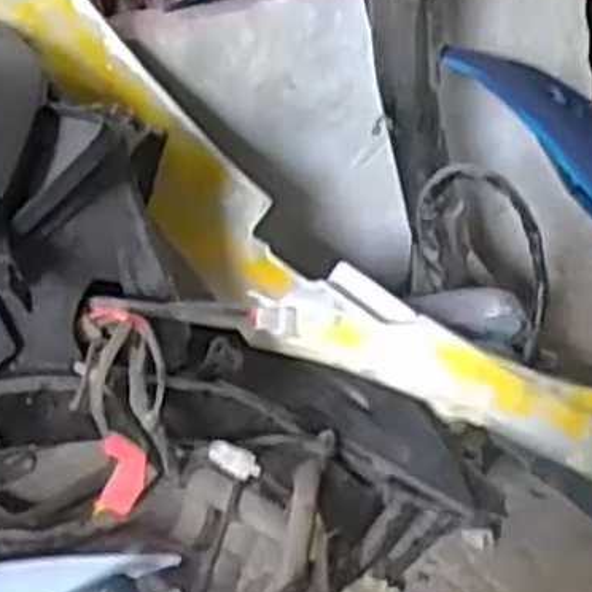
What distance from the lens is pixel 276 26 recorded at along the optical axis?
110.4 cm

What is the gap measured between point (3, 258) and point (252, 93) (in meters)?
0.539

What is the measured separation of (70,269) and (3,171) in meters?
0.092

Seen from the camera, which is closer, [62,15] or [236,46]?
[62,15]

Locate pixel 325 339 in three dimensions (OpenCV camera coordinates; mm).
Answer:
(26, 38, 941)

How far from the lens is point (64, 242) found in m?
0.687

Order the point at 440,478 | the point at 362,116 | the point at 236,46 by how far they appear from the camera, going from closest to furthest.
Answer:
the point at 440,478 → the point at 236,46 → the point at 362,116

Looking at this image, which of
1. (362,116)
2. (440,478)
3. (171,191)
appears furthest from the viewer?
(362,116)

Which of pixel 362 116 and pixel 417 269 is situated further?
pixel 362 116

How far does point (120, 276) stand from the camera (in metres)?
0.739

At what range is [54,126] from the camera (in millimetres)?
744

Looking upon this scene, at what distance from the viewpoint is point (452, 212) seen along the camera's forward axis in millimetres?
1050

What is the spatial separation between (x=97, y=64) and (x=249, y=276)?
0.777ft

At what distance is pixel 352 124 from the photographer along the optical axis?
120.4 centimetres

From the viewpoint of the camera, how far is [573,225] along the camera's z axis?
1.360 metres

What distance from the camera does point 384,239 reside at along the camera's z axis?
1.307 m

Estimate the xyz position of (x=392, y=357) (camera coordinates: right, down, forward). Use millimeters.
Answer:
(83, 52, 933)

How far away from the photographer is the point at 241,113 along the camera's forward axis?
3.649ft

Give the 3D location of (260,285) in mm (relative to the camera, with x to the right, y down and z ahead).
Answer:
(-31, -9, 942)

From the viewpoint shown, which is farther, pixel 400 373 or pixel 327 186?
pixel 327 186

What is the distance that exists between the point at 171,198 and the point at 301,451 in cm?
26.6

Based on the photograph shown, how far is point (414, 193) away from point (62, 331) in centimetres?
44.5

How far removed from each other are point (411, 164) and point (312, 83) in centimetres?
18.6
